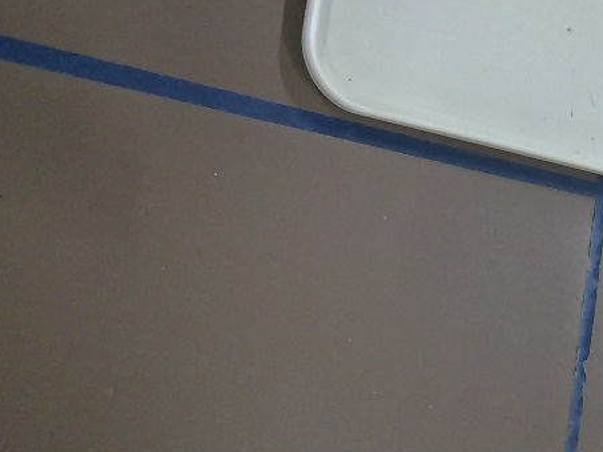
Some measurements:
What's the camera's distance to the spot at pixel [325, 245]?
The spot at pixel [325, 245] sits about 30.4 centimetres away.
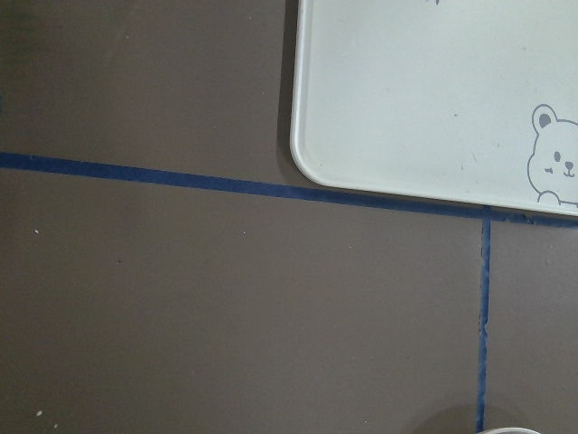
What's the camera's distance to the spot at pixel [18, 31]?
The spot at pixel [18, 31] sits about 27.1 centimetres away.
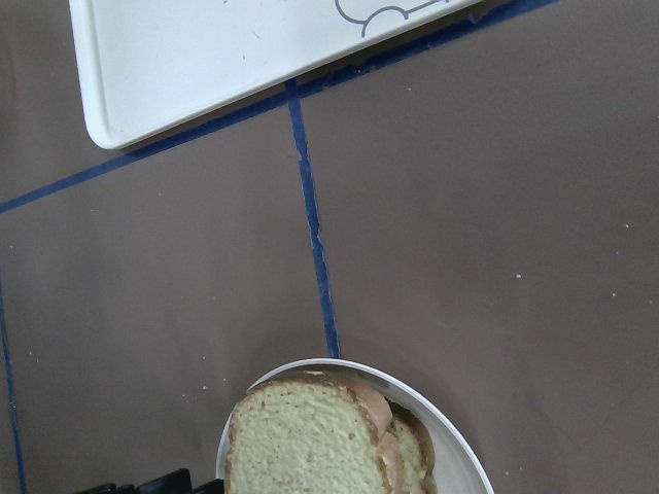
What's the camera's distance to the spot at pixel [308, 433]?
The spot at pixel [308, 433] sits about 27.0 centimetres away.
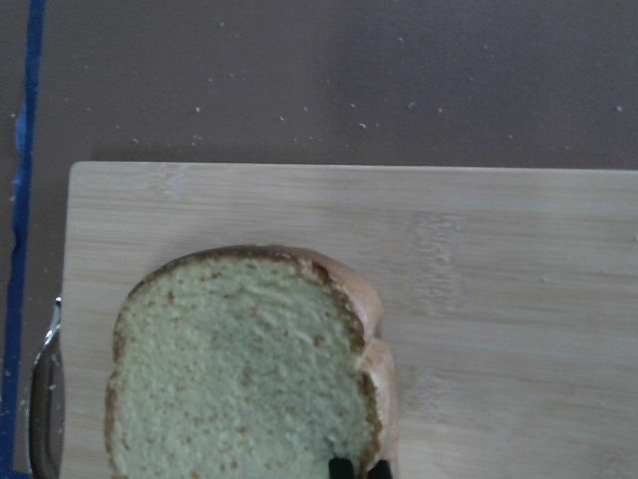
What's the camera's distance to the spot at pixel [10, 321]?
The spot at pixel [10, 321] sits about 23.3 centimetres away.
